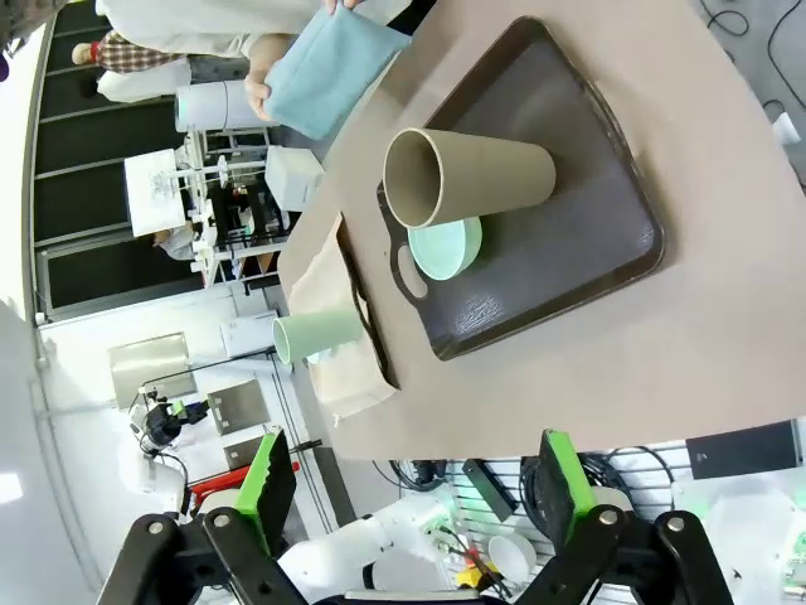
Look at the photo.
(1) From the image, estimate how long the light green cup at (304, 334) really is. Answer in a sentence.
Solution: I'd say 6.4in.
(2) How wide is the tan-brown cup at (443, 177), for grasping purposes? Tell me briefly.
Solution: Maybe 2.8in.
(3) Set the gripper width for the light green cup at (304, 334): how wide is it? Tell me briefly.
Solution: 2.7in wide.
